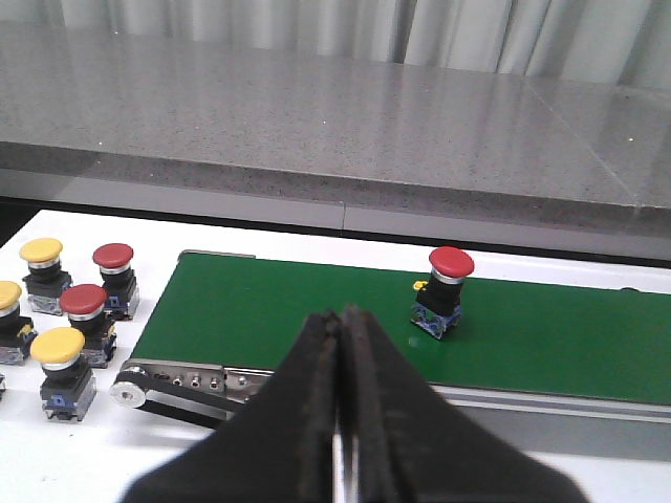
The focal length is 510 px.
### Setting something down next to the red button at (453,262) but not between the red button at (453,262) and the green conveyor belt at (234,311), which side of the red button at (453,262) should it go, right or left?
Right.

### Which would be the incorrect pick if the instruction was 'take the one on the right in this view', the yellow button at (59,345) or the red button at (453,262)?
The yellow button.

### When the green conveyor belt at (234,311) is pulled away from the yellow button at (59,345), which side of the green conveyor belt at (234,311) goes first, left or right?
Right.

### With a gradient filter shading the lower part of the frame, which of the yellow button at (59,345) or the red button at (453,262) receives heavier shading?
The yellow button.

